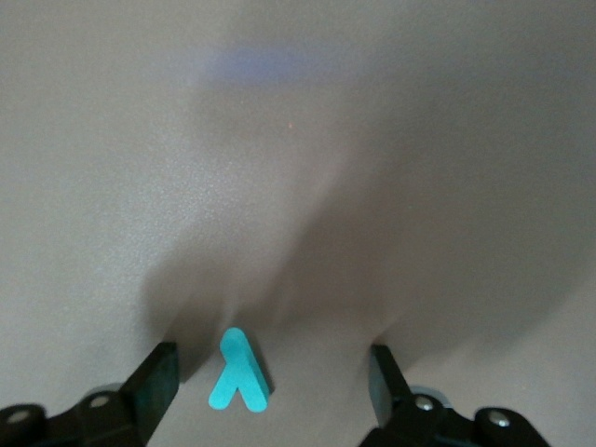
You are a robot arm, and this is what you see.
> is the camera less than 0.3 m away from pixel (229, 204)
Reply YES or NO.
YES.
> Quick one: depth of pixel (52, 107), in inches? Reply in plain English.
The range from the camera to pixel (52, 107) is 5.1 in.
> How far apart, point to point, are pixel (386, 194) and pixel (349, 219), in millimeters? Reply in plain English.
The distance from pixel (386, 194) to pixel (349, 219) is 16 mm.
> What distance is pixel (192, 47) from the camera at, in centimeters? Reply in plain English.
The camera is separated from pixel (192, 47) by 12.3 cm.
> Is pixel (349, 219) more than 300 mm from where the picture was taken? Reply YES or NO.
NO.
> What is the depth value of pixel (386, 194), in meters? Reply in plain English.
Pixel (386, 194) has a depth from the camera of 0.132 m.
